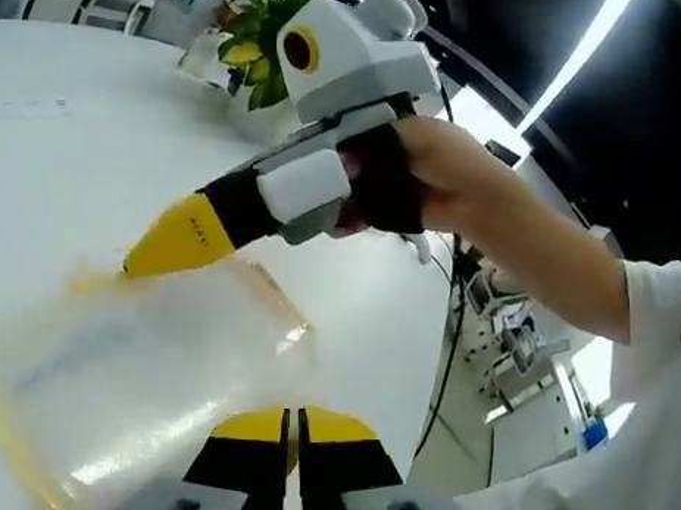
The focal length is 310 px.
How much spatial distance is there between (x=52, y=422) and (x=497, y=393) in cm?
314.1

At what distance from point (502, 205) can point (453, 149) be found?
0.044 meters

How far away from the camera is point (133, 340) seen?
0.170m

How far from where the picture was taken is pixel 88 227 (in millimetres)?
194

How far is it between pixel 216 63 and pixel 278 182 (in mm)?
821

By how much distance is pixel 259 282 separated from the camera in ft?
1.008

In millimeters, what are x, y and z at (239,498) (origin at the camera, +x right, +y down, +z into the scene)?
(-20, 53, 50)

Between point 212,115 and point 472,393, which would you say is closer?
point 212,115

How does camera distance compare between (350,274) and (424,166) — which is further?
(350,274)

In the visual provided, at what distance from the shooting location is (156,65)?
0.552 metres

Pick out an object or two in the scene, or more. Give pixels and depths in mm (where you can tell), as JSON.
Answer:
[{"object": "potted green plant", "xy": [252, 28], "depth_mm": 424}, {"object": "clear plastic container", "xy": [130, 369]}]

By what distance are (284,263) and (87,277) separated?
225 millimetres

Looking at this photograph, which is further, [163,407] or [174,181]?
[174,181]

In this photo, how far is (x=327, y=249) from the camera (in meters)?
0.469

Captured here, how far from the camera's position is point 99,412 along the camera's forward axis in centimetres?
12.1

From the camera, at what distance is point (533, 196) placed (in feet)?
0.517

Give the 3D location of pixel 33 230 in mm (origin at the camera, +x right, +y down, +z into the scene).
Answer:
(-230, -22, 148)

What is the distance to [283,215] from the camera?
0.109 meters
